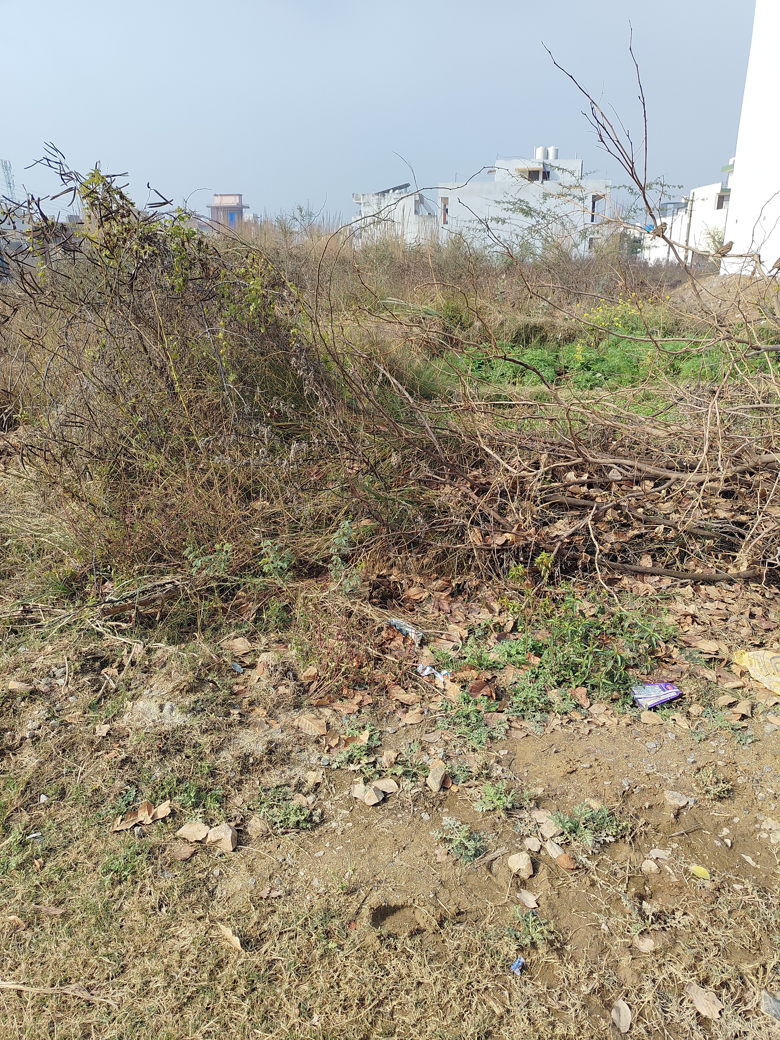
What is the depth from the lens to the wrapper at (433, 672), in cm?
282.6
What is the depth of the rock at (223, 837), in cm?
194.9
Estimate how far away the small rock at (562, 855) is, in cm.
187.9
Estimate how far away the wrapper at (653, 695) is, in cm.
253.0
